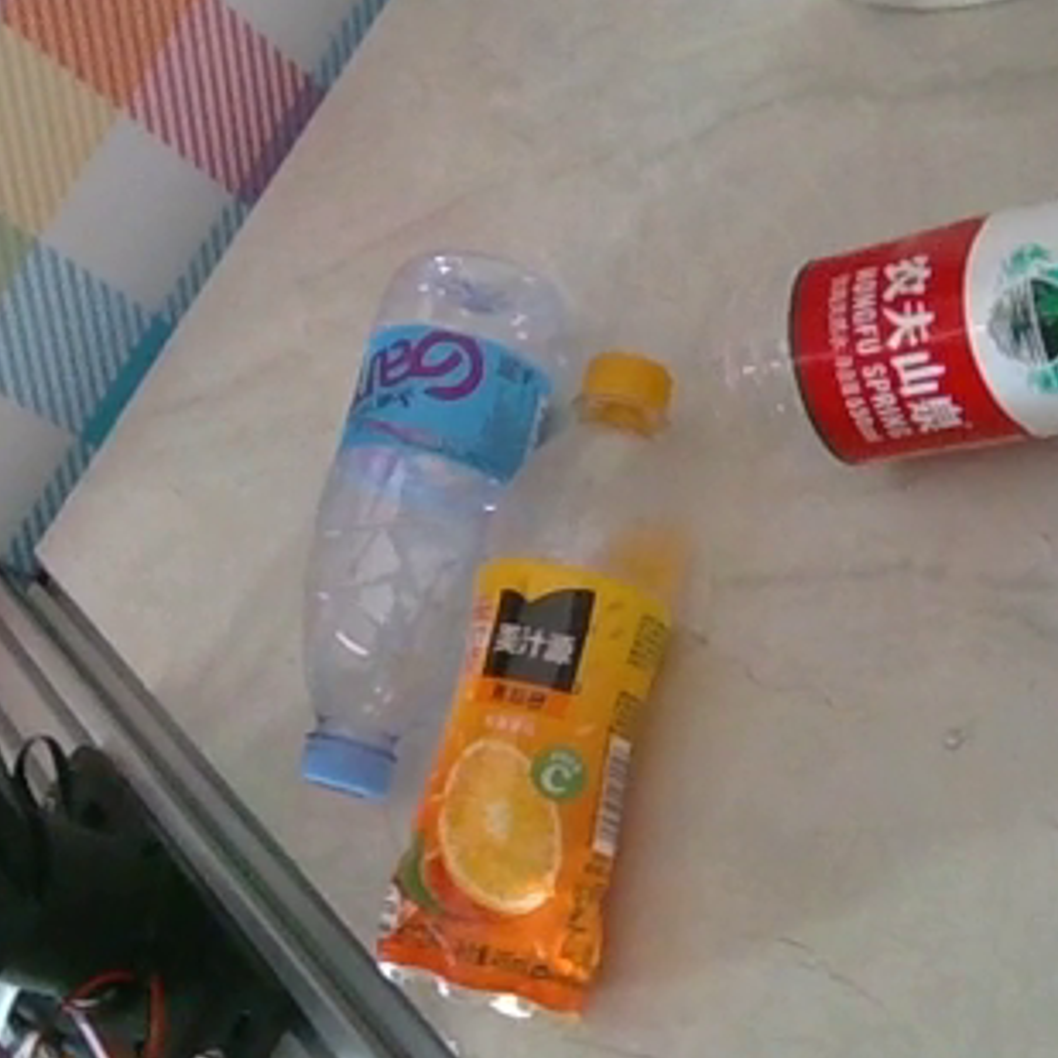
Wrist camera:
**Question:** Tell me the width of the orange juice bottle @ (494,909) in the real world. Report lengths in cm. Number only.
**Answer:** 5.5

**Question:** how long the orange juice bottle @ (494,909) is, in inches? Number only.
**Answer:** 7.9

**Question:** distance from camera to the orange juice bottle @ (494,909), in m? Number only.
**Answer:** 0.367

